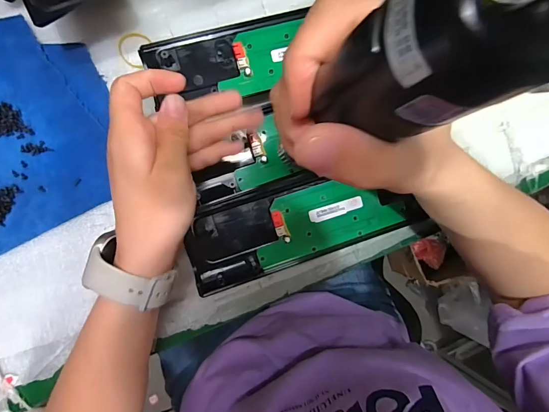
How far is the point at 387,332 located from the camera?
0.426 metres

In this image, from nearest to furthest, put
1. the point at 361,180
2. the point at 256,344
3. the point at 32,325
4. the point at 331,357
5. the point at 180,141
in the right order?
the point at 361,180 → the point at 180,141 → the point at 32,325 → the point at 331,357 → the point at 256,344

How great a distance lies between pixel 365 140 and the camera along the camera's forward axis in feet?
0.391

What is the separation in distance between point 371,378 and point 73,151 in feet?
1.000

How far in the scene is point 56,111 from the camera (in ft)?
0.918

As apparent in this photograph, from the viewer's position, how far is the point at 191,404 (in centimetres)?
43.9

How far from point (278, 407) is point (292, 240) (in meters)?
0.141

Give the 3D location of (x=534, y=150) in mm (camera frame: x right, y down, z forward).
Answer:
(255, -54, 347)

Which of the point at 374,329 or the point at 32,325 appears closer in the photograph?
the point at 32,325

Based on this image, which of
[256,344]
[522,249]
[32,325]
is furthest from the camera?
[256,344]

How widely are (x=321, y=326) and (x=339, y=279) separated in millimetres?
110

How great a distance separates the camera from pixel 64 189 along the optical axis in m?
0.281

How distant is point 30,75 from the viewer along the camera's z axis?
0.905 feet

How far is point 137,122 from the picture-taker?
0.204 meters

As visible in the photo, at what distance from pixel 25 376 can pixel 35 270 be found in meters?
0.089

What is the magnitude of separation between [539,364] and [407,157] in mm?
215

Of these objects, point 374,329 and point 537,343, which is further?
point 374,329

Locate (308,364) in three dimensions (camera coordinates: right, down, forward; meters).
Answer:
(0.032, 0.151, 0.334)

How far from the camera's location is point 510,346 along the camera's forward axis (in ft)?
0.887

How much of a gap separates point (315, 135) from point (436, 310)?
1154mm

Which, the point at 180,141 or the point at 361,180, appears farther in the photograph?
the point at 180,141

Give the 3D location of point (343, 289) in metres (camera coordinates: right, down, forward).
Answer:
(0.100, 0.120, 0.504)

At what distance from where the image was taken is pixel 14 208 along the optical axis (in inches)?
10.83
